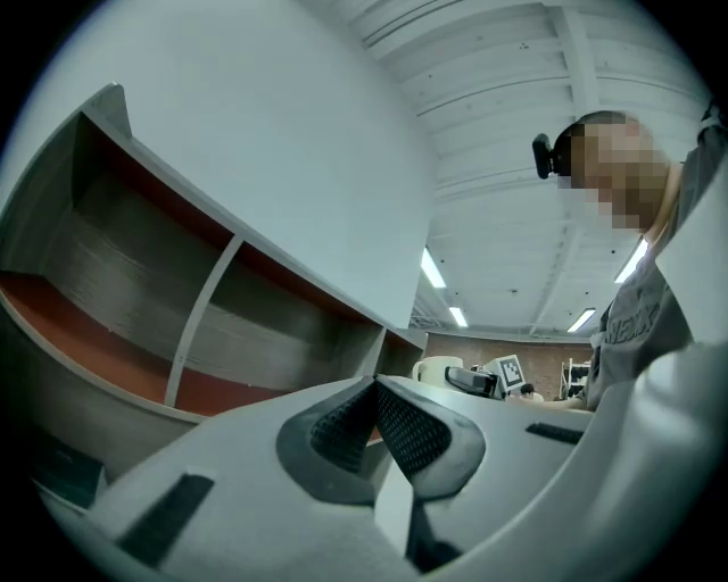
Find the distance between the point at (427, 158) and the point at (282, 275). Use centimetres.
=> 130.8 cm
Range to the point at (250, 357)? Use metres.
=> 0.282 m
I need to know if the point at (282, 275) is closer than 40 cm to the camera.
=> Yes
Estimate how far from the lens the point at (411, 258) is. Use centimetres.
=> 76.8 cm
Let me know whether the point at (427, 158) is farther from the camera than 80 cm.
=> Yes
